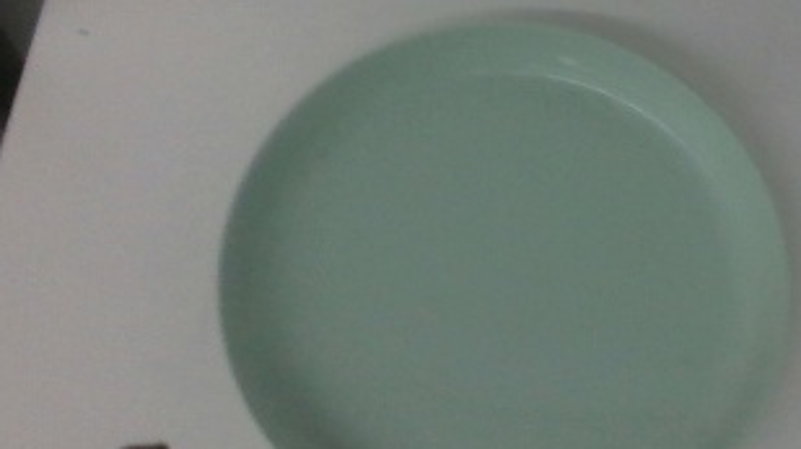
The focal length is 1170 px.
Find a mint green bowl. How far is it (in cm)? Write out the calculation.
Position in the image: (504, 268)
Edges: (274, 137), (729, 440)
Size in pixels = √((729 - 274)² + (440 - 137)²) = 547 px
True size ≈ 17.7 cm
Depth = focal length · true size / size in pixels = 1170 · 17.7 / 547 = 37.9 cm
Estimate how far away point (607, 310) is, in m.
0.38
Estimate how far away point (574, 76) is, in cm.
41.4
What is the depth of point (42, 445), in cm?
36.3
